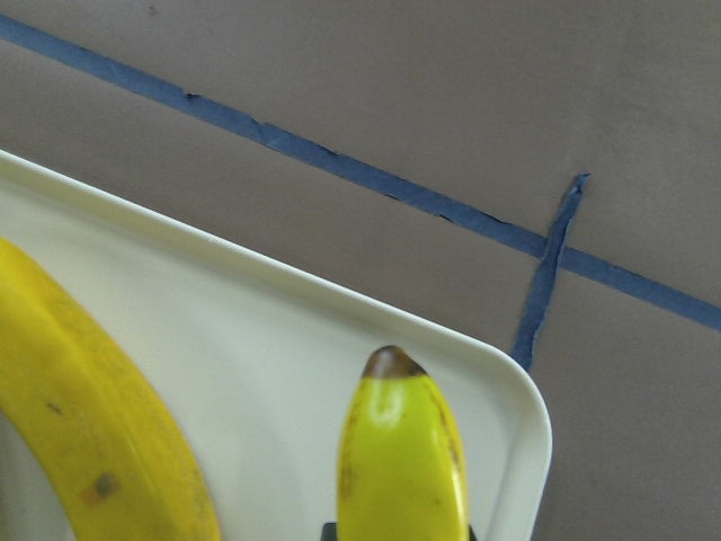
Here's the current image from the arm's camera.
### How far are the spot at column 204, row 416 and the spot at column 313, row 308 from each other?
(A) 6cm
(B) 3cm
(A)

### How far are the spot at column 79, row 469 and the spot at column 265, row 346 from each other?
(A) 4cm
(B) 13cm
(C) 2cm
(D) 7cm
(D)

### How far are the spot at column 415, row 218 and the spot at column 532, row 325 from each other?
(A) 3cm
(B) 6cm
(B)

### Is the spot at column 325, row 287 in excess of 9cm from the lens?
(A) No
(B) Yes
(B)

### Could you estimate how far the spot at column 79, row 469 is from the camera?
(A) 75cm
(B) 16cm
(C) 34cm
(B)

